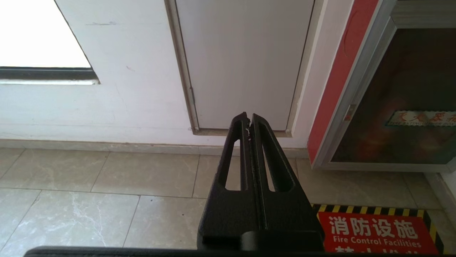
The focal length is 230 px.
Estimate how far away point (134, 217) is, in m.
1.216
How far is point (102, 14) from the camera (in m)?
0.865
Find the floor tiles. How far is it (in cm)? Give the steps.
Location: (107, 199)
Opposite edges: (18, 225), (133, 213)
Size in pixels = sqrt((133 - 18)**2 + (225 - 213)**2) = 116 px
Actual size ~ 60.1 cm
Depth = focal length * actual size / size in pixels = 230 * 60.1 / 116 = 119.2 cm
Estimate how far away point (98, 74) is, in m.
1.069
